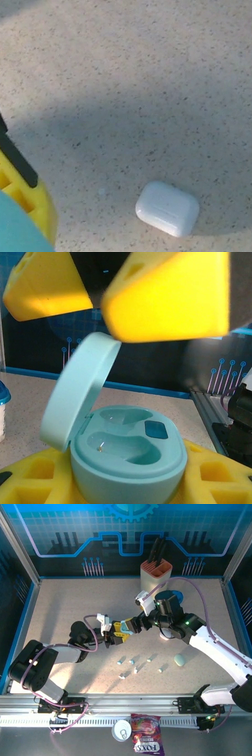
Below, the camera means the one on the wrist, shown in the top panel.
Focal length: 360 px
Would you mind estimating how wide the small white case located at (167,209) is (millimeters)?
My estimate is 59 mm.
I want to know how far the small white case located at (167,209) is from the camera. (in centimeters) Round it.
Around 35 cm.
